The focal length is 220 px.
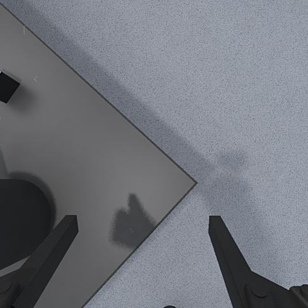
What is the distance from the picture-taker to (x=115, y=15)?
1.087 meters

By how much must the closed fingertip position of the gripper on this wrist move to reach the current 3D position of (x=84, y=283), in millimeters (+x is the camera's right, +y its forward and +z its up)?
(-56, 84, -80)

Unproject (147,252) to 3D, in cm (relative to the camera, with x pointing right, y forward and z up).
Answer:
(-2.5, 92.2, -41.7)

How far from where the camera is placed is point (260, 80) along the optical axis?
0.962 metres

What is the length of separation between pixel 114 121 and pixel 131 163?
44mm

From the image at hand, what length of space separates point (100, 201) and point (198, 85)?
0.901m

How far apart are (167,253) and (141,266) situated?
12.4cm

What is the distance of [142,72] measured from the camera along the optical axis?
1.031 metres

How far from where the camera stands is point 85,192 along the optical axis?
207mm

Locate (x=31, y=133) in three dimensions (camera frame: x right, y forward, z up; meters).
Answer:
(-0.123, 0.221, 0.020)

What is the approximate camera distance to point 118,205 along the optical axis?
0.202 m

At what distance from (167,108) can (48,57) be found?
791 millimetres

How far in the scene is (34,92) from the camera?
227 millimetres

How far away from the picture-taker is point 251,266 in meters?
0.869

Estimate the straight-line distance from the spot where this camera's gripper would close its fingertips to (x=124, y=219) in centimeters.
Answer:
9.3

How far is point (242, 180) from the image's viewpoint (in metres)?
0.916

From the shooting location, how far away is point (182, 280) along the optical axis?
89.2cm

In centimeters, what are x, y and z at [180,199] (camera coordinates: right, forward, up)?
(2.4, 19.7, -4.2)

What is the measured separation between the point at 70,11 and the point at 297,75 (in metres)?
1.134

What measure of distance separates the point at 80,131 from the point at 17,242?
0.106 m
